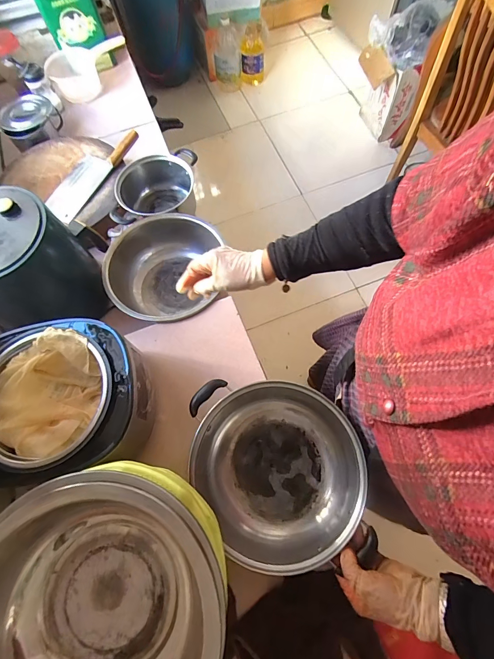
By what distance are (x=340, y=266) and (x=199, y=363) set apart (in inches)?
13.30

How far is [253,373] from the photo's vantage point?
0.650m

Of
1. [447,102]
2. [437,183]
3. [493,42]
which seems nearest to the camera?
[437,183]

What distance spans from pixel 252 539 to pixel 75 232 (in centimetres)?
70.9

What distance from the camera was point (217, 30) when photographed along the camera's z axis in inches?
72.87

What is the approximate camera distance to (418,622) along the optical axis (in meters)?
0.384

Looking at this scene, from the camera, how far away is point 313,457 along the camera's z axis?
57.7 centimetres

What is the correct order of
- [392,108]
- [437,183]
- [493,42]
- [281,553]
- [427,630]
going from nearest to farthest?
1. [437,183]
2. [427,630]
3. [281,553]
4. [493,42]
5. [392,108]

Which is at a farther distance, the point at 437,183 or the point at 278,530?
the point at 278,530

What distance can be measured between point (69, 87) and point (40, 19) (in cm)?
23.7

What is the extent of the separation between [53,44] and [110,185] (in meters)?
0.691

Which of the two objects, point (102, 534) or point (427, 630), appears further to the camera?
point (102, 534)

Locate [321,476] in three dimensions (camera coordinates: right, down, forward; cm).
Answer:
(12.9, 25.4, 56.6)

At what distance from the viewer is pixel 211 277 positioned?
0.511m

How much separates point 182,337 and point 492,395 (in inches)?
21.77

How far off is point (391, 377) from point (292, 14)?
109.37 inches

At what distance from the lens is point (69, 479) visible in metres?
0.390

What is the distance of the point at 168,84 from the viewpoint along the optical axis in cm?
205.4

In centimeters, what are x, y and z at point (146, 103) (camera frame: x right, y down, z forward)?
(-34.2, -76.9, 111.8)

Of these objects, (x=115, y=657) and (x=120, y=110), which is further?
(x=120, y=110)

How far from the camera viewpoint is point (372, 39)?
5.073 ft

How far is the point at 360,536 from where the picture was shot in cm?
47.8

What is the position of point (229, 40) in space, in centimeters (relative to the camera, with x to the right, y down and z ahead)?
(-10.0, -163.1, 185.6)
